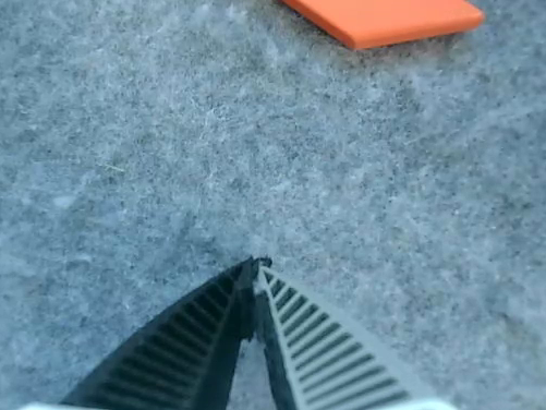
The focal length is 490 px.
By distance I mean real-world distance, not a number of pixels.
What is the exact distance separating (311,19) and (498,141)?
0.201 feet

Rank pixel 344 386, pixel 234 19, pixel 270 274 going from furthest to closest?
pixel 234 19 > pixel 270 274 > pixel 344 386

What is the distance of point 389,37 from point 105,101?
0.083 m

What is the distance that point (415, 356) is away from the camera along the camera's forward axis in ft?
0.433

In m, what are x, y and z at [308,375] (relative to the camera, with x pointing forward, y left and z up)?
(0.087, -0.006, -0.030)

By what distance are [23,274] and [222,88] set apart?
0.261 ft

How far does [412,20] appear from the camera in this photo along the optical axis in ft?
0.428

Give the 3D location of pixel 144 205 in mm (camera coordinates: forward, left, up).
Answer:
(142, 37, 0)

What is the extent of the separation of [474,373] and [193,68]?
114 millimetres

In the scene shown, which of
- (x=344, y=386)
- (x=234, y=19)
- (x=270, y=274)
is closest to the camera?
(x=344, y=386)

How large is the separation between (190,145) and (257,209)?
2.7 cm

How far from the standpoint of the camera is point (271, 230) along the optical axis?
5.45 inches

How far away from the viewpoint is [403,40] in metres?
0.135

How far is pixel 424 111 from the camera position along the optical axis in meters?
0.137

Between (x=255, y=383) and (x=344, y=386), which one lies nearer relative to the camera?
(x=344, y=386)

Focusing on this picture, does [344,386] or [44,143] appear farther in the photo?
[44,143]

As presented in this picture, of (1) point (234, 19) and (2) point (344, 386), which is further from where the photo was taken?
(1) point (234, 19)

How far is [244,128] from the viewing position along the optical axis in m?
0.141

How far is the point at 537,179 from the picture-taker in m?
0.133

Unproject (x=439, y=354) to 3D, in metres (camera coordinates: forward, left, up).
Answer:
(0.131, -0.044, -0.040)

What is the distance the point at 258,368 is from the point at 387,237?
50 millimetres

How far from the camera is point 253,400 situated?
0.135 m

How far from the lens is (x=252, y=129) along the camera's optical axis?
0.141m
